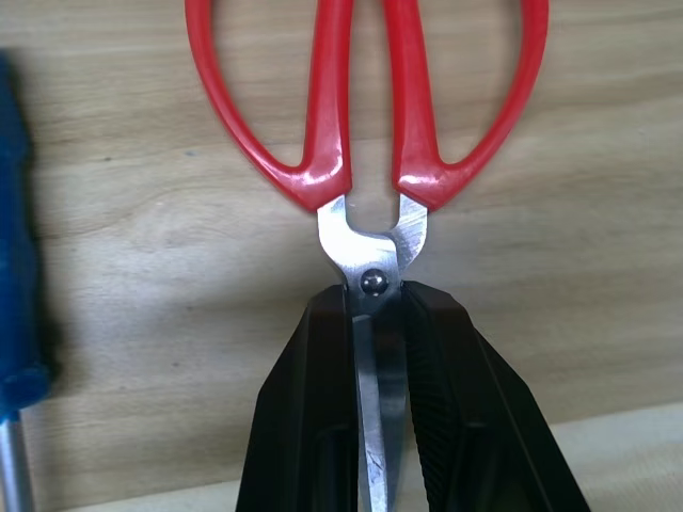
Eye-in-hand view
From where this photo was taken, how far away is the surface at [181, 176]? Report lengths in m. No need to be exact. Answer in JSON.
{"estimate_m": 0.10}
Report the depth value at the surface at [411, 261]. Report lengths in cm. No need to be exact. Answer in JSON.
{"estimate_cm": 10}
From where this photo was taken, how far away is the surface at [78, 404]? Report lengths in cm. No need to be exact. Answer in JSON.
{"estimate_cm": 10}
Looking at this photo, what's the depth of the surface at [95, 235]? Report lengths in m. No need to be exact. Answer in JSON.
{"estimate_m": 0.10}
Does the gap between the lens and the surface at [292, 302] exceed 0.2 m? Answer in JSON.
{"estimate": false}
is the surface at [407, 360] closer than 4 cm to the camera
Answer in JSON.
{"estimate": false}
